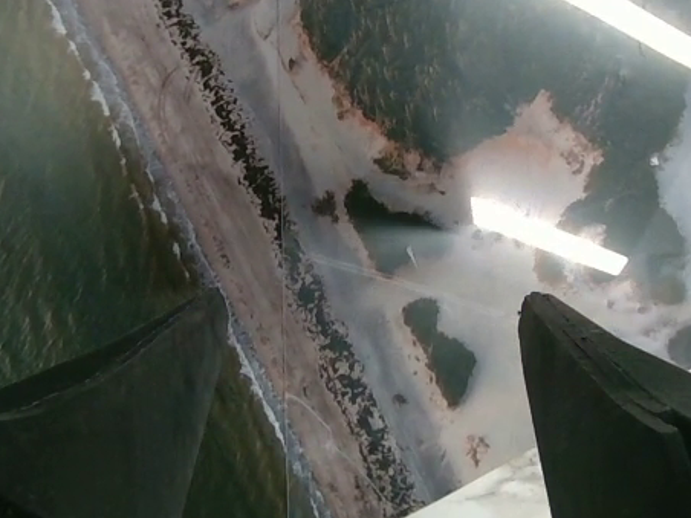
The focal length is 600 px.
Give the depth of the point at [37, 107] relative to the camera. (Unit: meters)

0.135 m

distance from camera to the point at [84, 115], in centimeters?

13.7 cm

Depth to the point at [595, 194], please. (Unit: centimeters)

16.8 cm

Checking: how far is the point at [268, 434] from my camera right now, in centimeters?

19.4 cm

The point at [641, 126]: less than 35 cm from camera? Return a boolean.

true

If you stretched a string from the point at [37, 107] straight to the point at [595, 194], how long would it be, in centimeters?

14.4 cm

